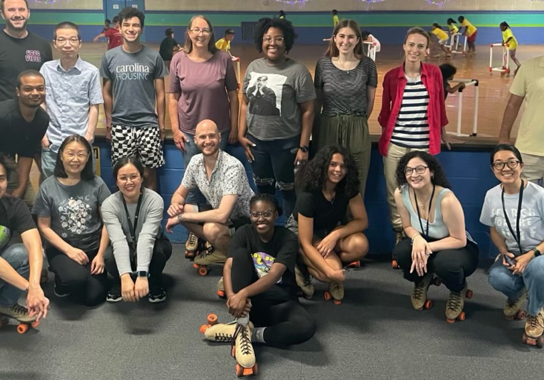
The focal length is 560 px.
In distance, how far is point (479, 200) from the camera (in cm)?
376

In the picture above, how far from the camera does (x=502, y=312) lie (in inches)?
120

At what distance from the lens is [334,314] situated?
303 cm

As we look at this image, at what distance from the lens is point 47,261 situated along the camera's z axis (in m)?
3.27

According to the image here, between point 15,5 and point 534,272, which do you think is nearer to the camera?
point 534,272

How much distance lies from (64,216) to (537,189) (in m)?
2.47

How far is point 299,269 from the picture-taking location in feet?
10.4

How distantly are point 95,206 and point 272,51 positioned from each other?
4.35 feet

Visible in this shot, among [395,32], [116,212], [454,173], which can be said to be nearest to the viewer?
[116,212]

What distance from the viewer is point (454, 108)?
690 cm

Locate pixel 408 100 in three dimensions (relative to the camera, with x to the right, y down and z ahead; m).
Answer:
(0.79, -0.52, 3.28)

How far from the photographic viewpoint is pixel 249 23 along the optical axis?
21136 millimetres

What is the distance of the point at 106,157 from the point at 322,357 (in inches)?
83.7

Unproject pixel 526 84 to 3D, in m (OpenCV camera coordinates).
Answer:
(1.45, -0.60, 3.21)

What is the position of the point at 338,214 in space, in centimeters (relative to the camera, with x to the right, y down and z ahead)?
(37, 14, 312)

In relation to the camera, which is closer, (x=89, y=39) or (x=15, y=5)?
(x=15, y=5)

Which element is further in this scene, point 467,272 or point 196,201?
point 196,201

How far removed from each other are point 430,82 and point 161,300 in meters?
1.96

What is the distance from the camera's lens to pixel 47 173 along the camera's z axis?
137 inches

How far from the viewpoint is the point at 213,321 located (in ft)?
9.03

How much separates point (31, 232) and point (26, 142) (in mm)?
674

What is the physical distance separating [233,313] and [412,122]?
1541mm

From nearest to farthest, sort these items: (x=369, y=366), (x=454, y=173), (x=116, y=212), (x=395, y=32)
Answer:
1. (x=369, y=366)
2. (x=116, y=212)
3. (x=454, y=173)
4. (x=395, y=32)
